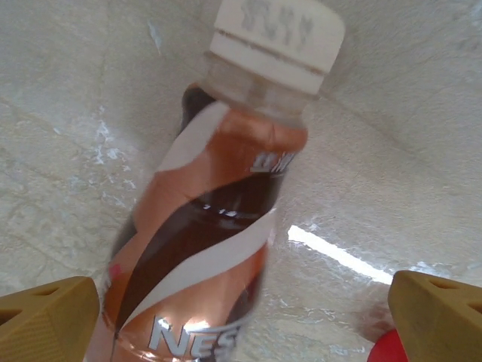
- Report the horizontal and vertical correction that brings the gripper in line with the red cap at (387, 350). I need it in inches. A rough figure will do.
- Right by 3 inches / down by 2 inches
- On the wrist camera, does the arm need to shift up or down to be pointed dead at the brown-orange bottle at (188, 263)?
- Up
- Left of the end effector or right of it, where's the brown-orange bottle at (188, 263)?
- Left
